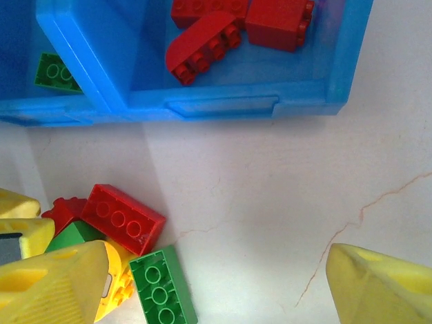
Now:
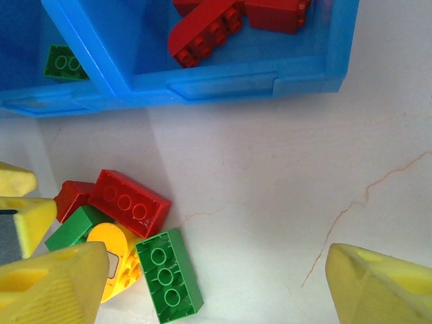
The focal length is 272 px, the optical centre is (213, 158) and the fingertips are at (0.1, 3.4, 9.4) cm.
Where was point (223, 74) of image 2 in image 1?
[223, 95]
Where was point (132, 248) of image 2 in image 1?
[126, 266]
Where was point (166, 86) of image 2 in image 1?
[164, 104]
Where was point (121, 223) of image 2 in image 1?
[115, 240]
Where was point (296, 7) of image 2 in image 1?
[296, 28]
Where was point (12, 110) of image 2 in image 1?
[1, 120]
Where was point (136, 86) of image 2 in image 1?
[134, 103]
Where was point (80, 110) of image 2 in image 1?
[72, 122]
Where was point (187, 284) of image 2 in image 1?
[181, 302]
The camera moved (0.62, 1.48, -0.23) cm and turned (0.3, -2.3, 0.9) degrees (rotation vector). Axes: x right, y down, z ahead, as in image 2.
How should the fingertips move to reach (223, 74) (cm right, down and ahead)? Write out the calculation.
Same point in image 1: (223, 95)
Lens distortion: small
With the camera's turn undone = (223, 95) rotated by (-0.3, 2.3, -0.9) degrees = (233, 96)
Parallax in y = 96 − 74 = 22 px
Pixels from centre = 96 − 158 = -62 px
Depth = (focal length × move down − pixels from centre × move ahead) / parallax = (272 × 1.48 − (-62) × (-0.23)) / 22 = (402.56 − 14.26) / 22 = 388.3 / 22 = 17.7 cm
Right of the camera = (x − centre x) × depth / focal length = (223 − 213) × 17.7 / 272 = 0.7 cm
Down from the camera = (y − centre y) × depth / focal length = (74 − 158) × 17.7 / 272 = -5.5 cm
From the fingertips = (right, down, depth) − fingertips = (0.7, -5.5, 17.7) − (0.1, 3.4, 9.4) = (0.6, -8.9, 8.3) cm
If I closed now, would that point be between the fingertips? no
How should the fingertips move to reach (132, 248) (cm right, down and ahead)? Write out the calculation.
Same point in image 1: (126, 266)
Lens distortion: small
With the camera's turn undone = (126, 266) rotated by (-0.3, 2.3, -0.9) degrees = (139, 268)
Parallax in y = 268 − 248 = 20 px
Pixels from centre = 268 − 158 = 110 px
Depth = (focal length × move down − pixels from centre × move ahead) / parallax = (272 × 1.48 − 110 × (-0.23)) / 20 = (402.56 − (-25.3)) / 20 = 427.86 / 20 = 21.4 cm
Right of the camera = (x − centre x) × depth / focal length = (132 − 213) × 21.4 / 272 = -6.4 cm
Down from the camera = (y − centre y) × depth / focal length = (248 − 158) × 21.4 / 272 = 7.1 cm
From the fingertips = (right, down, depth) − fingertips = (-6.4, 7.1, 21.4) − (0.1, 3.4, 9.4) = (-6.5, 3.7, 12.0) cm
If I closed now, would that point be between the fingertips? no
